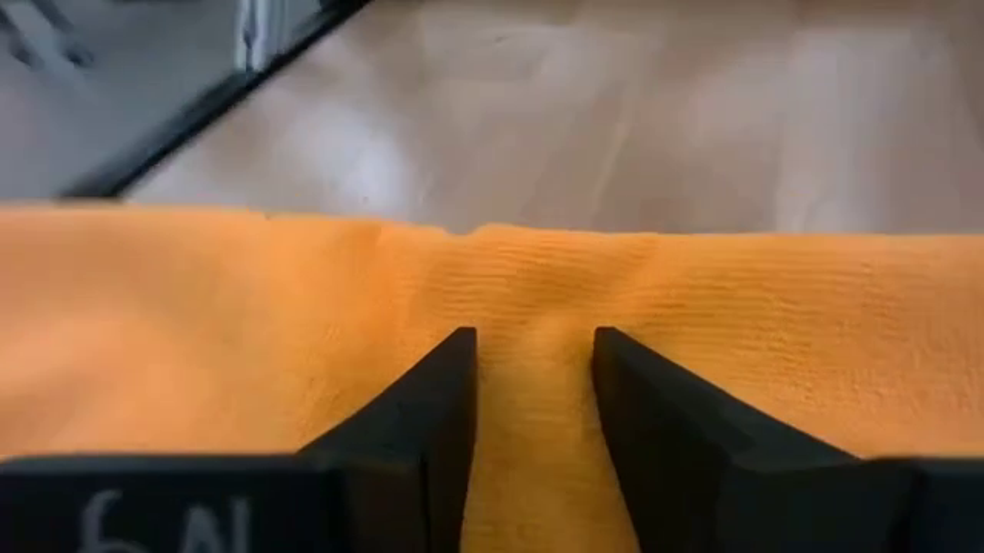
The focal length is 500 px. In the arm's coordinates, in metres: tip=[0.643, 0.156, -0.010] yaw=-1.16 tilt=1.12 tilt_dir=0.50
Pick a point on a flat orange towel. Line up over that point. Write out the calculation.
Flat orange towel: pixel (531, 309)
Spot straight below the gripper: (543, 369)
Error right in the picture ≈ -0.002 m
Error up in the picture ≈ 0.014 m
Picture right, in the arm's axes = (cos(yaw), sin(yaw)) = (cos(-1.16), sin(-1.16)) = (0.399, -0.917)
Picture up, in the arm's axes = (-sin(yaw), cos(yaw)) = (0.917, 0.399)
Move = error right × picture right + error up × picture up = -0.002 × (0.399, -0.917) + 0.014 × (0.917, 0.399) = (0.012, 0.007) m
Goal = tip + move = (0.643, 0.156) + (0.012, 0.007) = (0.655, 0.163) m
Length of the move = √(0.012² + 0.007²) = 0.014 m
Already lined up (within 0.02 m)? 0.014 < 0.02, so yes
